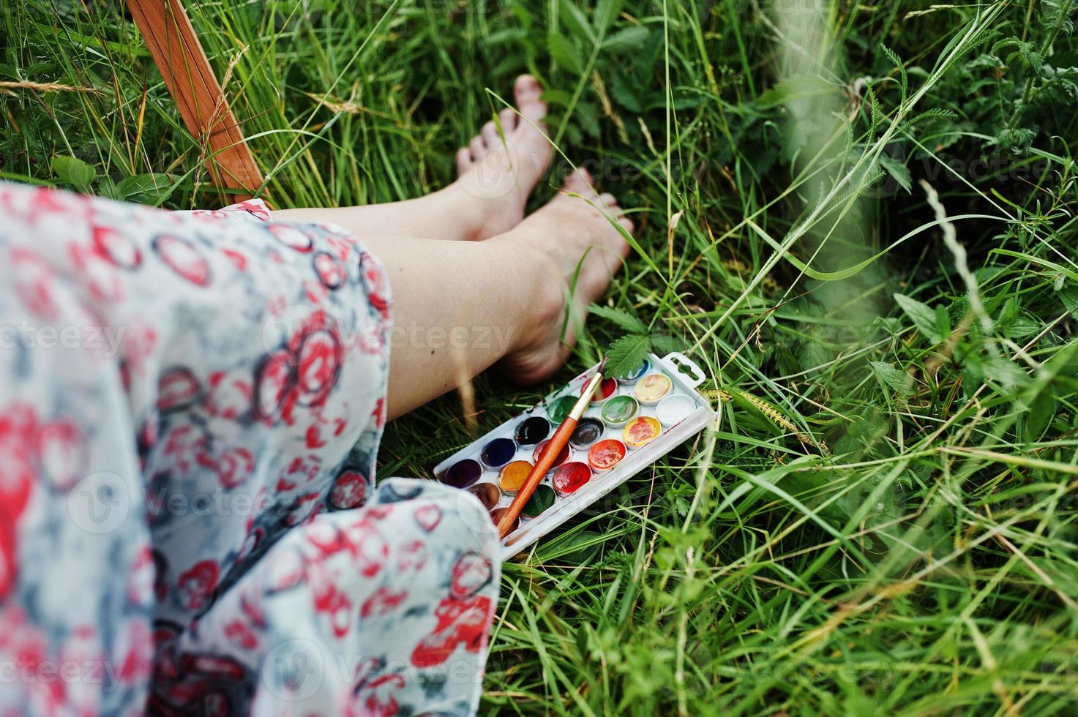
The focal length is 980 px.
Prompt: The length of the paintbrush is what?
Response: Looks like 14.5 centimetres.

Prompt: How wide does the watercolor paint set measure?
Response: The watercolor paint set: about 8.3 centimetres.

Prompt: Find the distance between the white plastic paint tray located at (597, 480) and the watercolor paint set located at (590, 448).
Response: Just about 3.7 centimetres.

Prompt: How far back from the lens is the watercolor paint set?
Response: It's about 70.7 centimetres away.

